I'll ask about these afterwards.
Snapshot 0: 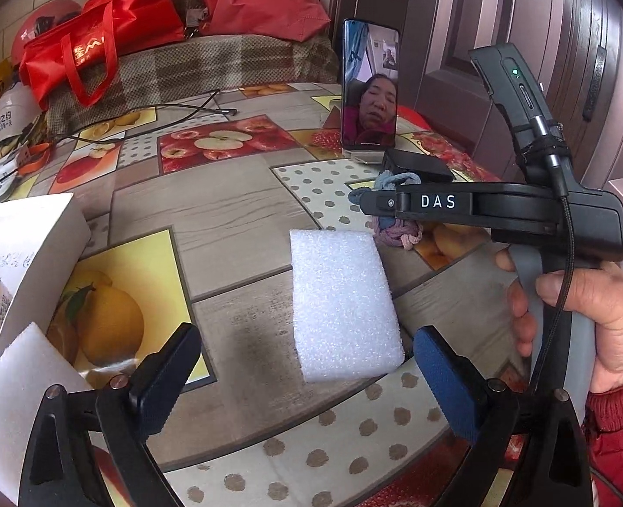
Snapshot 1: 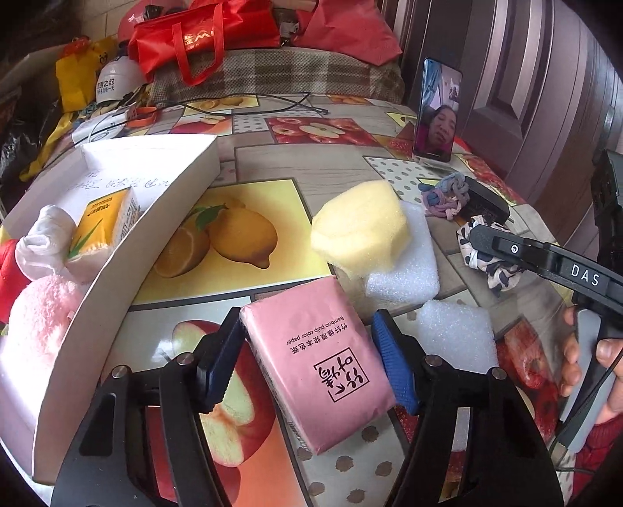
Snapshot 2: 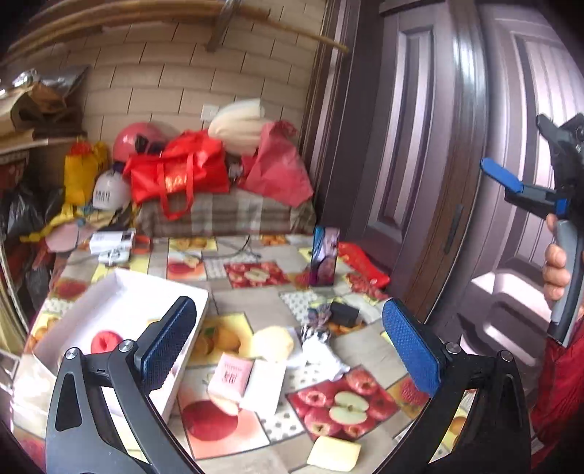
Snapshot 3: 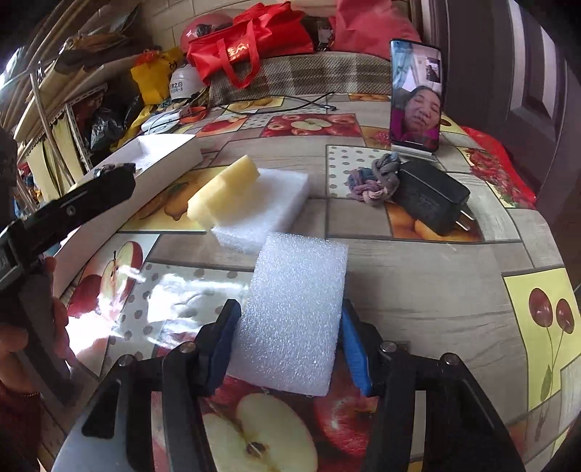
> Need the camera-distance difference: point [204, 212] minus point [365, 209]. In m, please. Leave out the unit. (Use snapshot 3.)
-0.04
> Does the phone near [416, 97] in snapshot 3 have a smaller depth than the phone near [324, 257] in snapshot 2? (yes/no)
Yes
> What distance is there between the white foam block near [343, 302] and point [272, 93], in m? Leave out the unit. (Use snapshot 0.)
0.43
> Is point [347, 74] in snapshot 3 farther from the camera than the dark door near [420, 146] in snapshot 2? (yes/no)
No
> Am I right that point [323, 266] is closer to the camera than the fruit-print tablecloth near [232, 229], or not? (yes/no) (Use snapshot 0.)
Yes
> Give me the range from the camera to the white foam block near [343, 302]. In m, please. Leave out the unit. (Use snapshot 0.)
0.13
